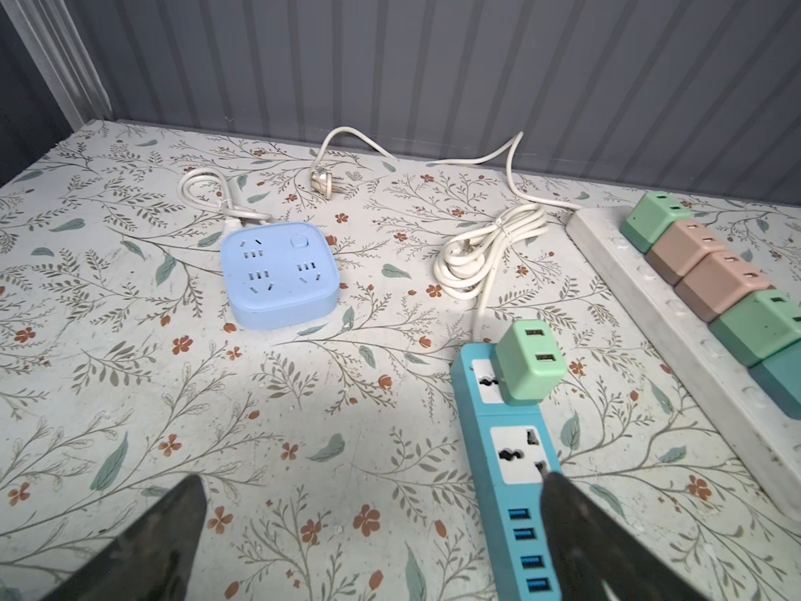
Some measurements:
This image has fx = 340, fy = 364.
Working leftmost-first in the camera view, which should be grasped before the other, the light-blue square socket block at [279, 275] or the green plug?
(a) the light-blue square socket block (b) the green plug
a
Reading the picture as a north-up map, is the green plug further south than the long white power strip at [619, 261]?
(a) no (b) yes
b
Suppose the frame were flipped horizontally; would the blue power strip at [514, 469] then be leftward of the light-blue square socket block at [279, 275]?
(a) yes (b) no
a
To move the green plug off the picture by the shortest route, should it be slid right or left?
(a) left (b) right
b
